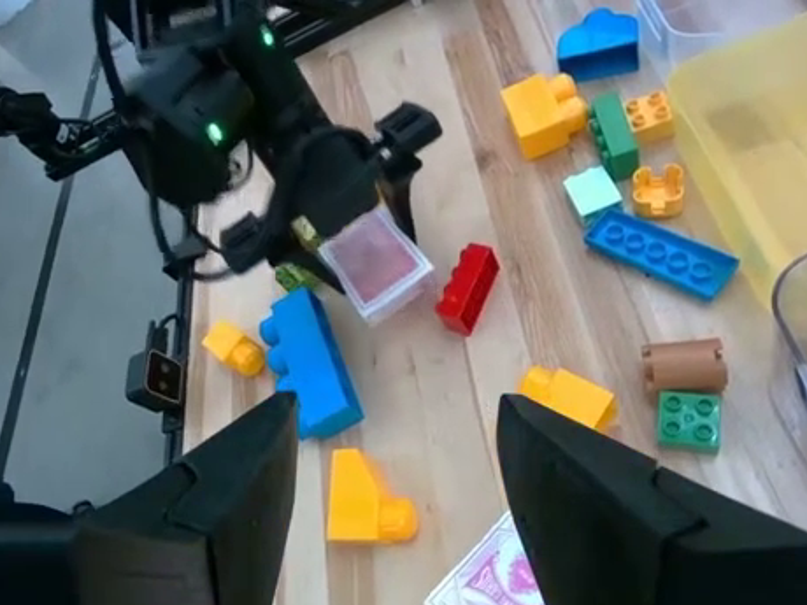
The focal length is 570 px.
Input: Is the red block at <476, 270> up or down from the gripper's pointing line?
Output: down
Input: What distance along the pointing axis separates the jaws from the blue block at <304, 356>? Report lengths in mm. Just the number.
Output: 336
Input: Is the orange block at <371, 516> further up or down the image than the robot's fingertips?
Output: down
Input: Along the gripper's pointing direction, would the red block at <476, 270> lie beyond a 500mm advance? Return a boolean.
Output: false
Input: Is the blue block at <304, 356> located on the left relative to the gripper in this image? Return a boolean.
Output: true
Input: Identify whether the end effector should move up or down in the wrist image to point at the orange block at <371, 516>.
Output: down
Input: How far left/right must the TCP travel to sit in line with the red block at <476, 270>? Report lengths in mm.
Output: right: 87
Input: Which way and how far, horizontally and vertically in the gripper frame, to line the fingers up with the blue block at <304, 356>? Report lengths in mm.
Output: left: 47, down: 139
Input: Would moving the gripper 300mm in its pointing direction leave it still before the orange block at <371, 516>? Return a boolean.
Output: false
